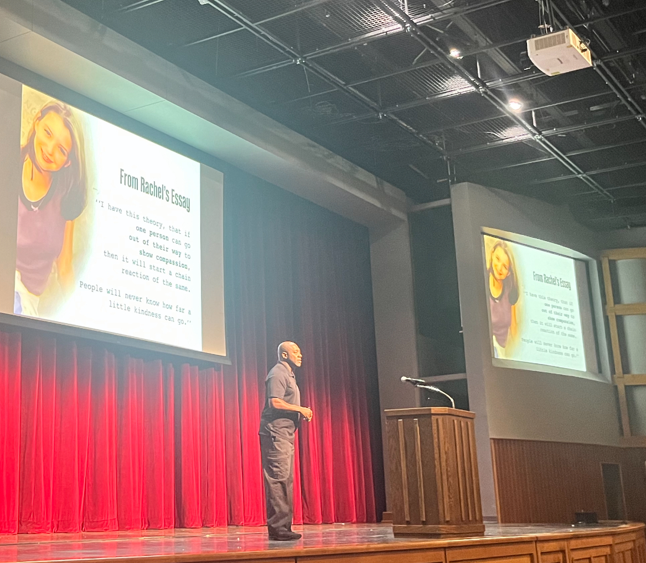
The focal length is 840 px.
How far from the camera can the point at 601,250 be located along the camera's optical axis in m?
12.3

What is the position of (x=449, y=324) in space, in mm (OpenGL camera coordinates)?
(1596, -547, -10610)

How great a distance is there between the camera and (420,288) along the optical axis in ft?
35.1

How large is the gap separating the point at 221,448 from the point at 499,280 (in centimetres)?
424

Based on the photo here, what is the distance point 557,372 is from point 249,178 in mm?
4703

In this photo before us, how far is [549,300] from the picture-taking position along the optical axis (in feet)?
36.4

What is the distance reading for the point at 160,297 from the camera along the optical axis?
7191 mm

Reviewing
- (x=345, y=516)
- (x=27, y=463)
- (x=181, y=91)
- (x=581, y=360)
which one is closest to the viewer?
(x=27, y=463)

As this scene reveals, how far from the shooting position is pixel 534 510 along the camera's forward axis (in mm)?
9930

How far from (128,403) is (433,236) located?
507 centimetres

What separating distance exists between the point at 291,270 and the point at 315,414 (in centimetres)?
162

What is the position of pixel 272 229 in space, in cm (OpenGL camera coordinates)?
(-56, 58, -934)

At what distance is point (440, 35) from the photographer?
7.32 meters

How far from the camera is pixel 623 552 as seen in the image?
607 centimetres

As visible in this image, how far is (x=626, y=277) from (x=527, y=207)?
208 centimetres

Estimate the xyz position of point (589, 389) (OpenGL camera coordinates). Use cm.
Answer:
(356, -144, -1126)

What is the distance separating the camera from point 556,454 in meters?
10.5

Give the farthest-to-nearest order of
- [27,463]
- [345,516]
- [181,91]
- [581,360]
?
[581,360], [345,516], [181,91], [27,463]

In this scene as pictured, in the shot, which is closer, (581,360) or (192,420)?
(192,420)

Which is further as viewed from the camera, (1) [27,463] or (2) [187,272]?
(2) [187,272]

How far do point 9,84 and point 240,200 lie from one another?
10.2ft

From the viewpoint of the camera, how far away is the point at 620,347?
11.9m

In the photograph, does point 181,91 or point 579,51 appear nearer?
point 579,51
